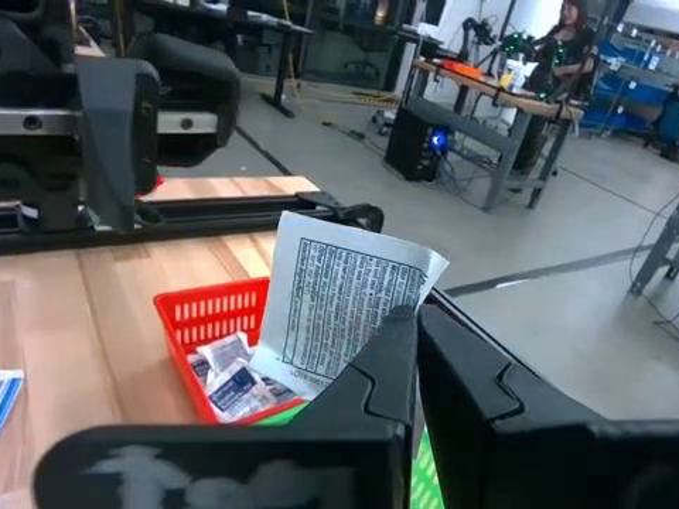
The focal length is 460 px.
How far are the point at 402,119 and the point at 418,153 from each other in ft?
1.103

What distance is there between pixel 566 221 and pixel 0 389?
12.500 feet

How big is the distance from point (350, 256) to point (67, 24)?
0.539 ft

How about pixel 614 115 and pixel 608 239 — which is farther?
pixel 614 115

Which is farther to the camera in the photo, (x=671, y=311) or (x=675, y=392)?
(x=671, y=311)

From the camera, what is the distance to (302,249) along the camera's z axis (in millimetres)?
117

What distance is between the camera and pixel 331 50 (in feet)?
17.580

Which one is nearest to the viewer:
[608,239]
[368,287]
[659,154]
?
[368,287]

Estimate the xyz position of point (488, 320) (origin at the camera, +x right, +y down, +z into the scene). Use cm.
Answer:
(71.1, 31.2, 213.4)

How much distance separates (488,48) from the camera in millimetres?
3368

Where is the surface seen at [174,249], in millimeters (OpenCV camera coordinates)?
(-195, -6, 570)

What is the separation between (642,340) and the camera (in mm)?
2249

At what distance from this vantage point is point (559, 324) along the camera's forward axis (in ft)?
7.281

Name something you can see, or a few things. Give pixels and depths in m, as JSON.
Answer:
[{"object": "red bin", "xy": [201, 332], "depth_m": 0.435}, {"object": "printed white packet", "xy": [343, 303], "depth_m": 0.112}]

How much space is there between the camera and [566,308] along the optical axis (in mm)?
2369

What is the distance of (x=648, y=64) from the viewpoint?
4659 millimetres

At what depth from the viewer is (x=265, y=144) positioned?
12.043 ft

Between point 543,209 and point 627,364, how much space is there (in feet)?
6.177
